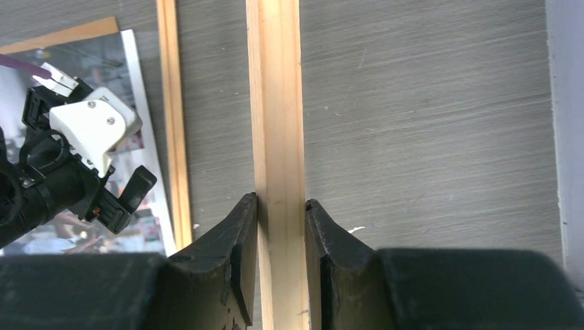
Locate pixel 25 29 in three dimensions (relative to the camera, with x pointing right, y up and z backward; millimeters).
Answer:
(-376, 200, -421)

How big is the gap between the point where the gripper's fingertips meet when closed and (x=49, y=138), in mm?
252

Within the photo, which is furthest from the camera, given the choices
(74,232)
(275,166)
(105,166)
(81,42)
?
(74,232)

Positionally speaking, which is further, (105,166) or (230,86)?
(230,86)

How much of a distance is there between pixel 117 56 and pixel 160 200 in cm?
21.4

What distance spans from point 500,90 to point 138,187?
46.3cm

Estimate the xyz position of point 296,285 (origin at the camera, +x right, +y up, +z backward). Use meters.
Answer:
(0.004, -0.055, -0.139)

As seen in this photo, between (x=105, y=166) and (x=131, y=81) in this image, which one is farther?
(x=131, y=81)

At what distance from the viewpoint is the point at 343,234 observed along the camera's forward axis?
0.314ft

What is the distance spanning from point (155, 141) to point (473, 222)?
470 millimetres

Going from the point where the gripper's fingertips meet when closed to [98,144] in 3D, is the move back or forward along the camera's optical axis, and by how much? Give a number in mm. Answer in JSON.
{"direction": "forward", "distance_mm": 114}

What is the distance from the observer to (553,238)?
0.413 meters

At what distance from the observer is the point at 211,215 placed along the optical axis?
0.440m

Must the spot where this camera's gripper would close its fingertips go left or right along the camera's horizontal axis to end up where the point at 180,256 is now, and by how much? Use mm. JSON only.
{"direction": "left", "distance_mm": 25}

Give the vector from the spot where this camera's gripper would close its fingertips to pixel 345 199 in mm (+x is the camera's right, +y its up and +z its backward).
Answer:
(84, -25, -276)

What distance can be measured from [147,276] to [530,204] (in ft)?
1.694

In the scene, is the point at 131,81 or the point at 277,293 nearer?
the point at 277,293

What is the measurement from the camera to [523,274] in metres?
0.033

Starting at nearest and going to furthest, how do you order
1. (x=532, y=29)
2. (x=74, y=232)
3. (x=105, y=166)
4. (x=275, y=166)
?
(x=275, y=166) → (x=105, y=166) → (x=532, y=29) → (x=74, y=232)

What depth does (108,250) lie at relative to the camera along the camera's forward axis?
453 mm

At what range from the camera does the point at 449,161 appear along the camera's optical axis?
41.0cm

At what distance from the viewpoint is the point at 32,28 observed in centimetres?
42.1

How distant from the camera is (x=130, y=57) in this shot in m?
0.417

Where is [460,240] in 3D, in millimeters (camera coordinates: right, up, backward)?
(245, -102, -422)

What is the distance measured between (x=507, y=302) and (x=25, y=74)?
587mm

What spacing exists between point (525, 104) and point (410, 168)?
171 millimetres

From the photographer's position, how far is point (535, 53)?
0.386 metres
